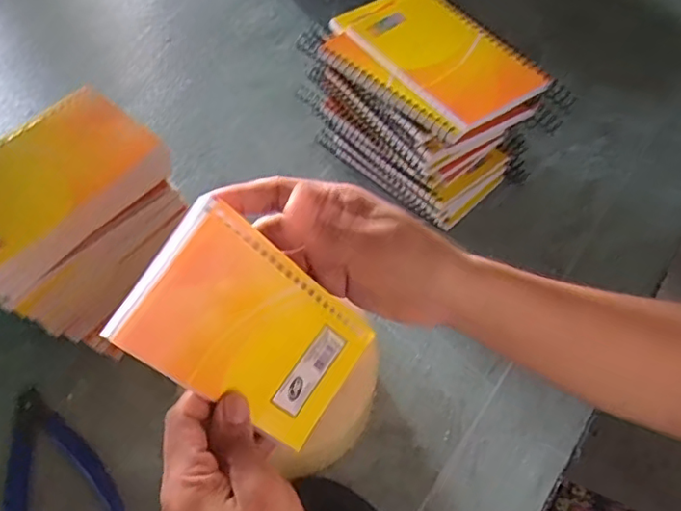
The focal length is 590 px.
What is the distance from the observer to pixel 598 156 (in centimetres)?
55.9

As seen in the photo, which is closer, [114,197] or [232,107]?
[114,197]

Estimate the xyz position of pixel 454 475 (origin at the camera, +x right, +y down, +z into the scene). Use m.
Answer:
(0.075, 0.147, 0.390)

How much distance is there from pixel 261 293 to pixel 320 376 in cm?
6.5

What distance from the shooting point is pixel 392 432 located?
40.7 centimetres

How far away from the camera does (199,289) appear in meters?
0.277

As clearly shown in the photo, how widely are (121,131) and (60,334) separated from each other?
0.147 m

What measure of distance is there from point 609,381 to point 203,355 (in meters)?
0.229

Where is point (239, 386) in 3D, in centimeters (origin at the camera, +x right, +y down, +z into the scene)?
(-5.2, 6.7, 29.9)

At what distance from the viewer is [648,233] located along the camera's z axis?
0.525 meters

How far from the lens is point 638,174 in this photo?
54.9 cm

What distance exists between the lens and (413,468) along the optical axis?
15.47 inches

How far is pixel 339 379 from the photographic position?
335mm

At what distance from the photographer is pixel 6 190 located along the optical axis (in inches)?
13.41

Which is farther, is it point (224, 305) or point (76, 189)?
point (76, 189)

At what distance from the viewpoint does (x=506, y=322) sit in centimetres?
31.9

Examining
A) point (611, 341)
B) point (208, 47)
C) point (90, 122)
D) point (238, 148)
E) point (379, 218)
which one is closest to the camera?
point (379, 218)

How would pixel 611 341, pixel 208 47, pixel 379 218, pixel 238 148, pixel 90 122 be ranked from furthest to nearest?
pixel 208 47, pixel 238 148, pixel 90 122, pixel 611 341, pixel 379 218

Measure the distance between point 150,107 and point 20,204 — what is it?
27.8 cm

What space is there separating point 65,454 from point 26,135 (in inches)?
8.31

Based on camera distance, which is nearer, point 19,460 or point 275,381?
point 275,381

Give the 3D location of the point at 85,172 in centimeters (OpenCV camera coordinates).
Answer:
(-15.9, -5.2, 36.1)

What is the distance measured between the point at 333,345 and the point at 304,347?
1.8 centimetres
